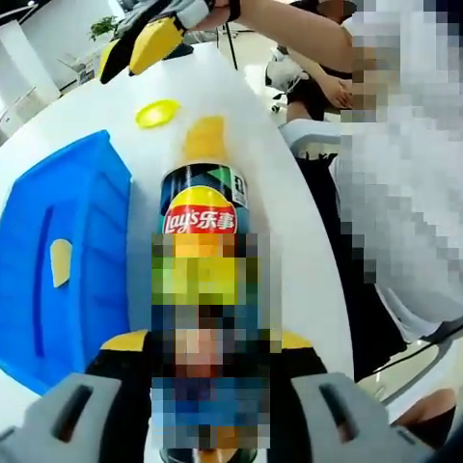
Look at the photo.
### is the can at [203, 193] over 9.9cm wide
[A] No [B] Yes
[A] No

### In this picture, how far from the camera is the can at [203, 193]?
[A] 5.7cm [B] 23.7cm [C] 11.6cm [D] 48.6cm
[C] 11.6cm

